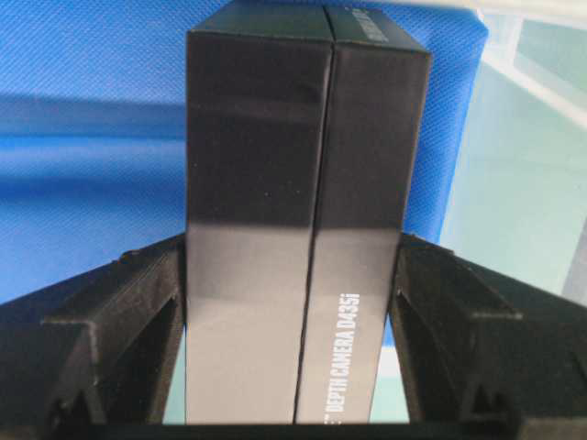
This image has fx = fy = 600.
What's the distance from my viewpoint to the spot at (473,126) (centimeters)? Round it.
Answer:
22 centimeters.
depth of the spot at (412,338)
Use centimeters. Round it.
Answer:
13 centimeters.
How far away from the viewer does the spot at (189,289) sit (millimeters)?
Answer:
146 millimeters.
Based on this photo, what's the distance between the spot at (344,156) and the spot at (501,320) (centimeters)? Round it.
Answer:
5 centimeters.
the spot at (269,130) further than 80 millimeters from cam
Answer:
Yep.
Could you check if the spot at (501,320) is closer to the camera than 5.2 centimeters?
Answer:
Nope.
